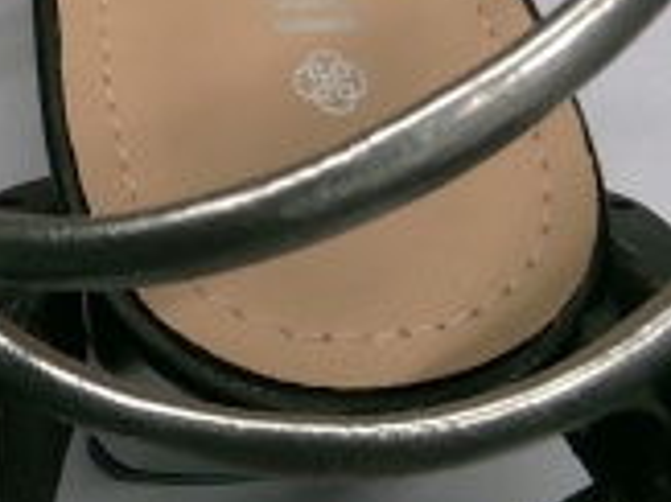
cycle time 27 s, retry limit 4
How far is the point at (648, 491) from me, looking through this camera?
approximately 0.080 meters
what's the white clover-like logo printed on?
the tan insole
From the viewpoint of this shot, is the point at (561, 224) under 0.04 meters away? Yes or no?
no
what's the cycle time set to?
27 s
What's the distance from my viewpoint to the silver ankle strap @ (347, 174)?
approximately 0.054 meters
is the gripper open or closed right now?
I can't tell, no gripper jaws are clearly visible in this view.
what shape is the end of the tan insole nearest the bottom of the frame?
It's rounded, like a wide U.
